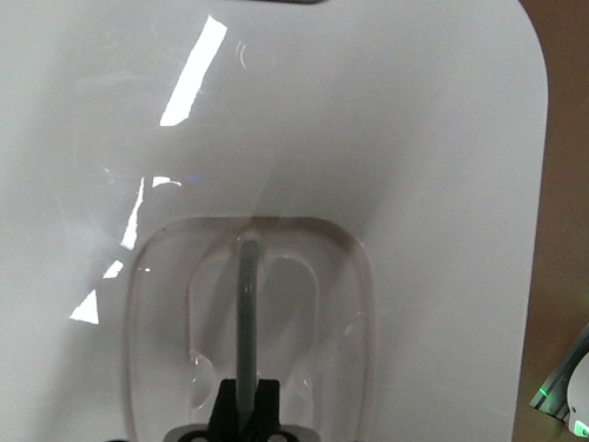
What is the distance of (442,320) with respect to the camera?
197 mm

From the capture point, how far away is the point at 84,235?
168mm

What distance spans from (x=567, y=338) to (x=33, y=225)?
2.172ft

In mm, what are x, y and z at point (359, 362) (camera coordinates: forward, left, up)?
(193, -28, -60)

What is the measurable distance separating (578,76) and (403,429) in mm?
466

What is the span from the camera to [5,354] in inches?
6.48

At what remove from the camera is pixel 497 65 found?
7.01 inches

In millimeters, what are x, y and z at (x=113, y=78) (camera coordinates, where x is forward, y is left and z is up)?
(161, 65, 51)

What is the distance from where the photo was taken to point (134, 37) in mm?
159

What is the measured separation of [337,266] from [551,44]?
1.426 feet

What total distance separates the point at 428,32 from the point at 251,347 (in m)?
0.132

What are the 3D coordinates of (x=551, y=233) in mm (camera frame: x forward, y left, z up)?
(557, -309, -16)

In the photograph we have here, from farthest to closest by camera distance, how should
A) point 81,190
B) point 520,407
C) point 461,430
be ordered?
point 520,407 → point 461,430 → point 81,190

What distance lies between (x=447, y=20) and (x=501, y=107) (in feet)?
0.130

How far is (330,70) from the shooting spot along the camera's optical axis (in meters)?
0.173

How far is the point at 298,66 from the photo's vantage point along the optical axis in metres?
0.170

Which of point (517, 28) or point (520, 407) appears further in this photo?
point (520, 407)

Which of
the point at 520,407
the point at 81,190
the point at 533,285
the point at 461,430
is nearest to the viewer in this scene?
the point at 81,190

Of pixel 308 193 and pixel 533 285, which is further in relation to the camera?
pixel 533 285

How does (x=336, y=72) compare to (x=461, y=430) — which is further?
(x=461, y=430)

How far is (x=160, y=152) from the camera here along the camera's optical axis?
168mm

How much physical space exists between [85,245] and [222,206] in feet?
0.175

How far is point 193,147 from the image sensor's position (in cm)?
17.0
